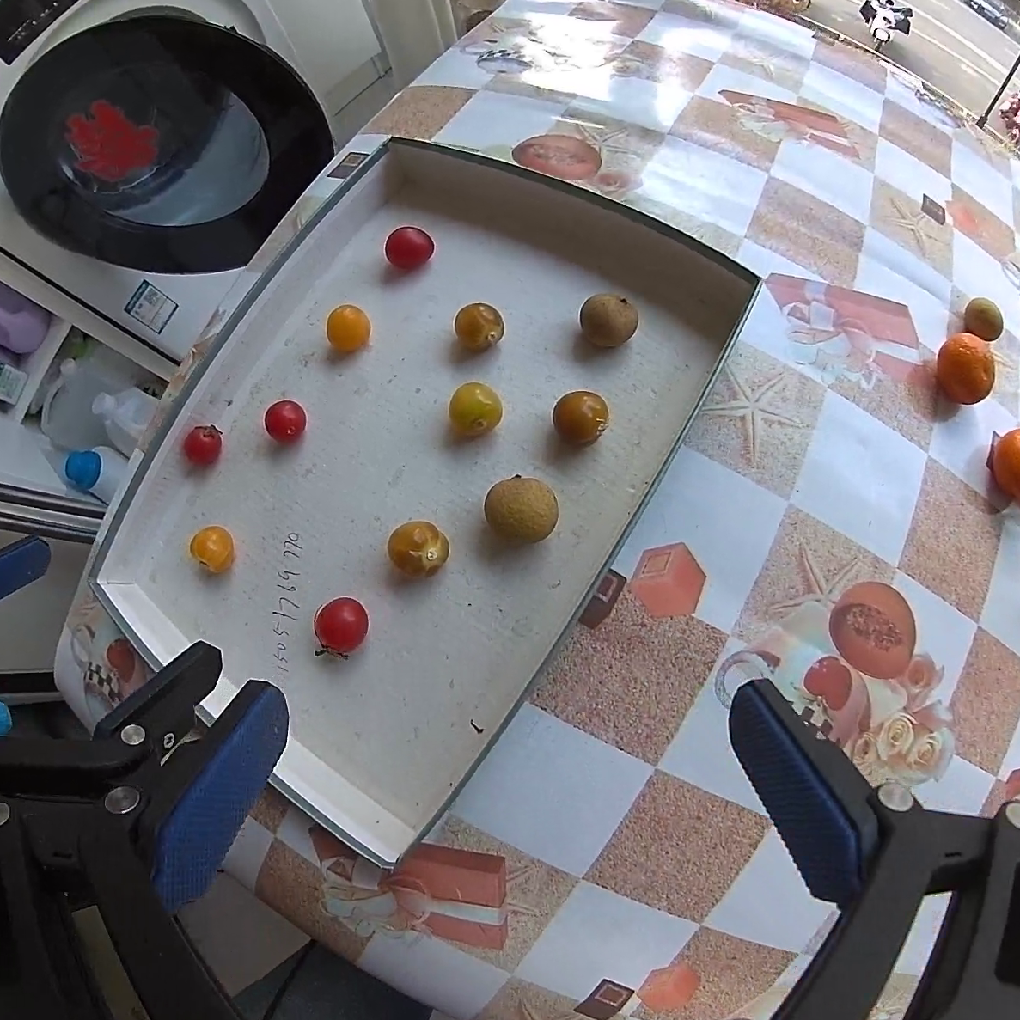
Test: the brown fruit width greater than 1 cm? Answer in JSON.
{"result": true}
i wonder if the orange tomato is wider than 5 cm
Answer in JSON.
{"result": false}
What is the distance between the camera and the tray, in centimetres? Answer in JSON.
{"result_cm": 21.8}
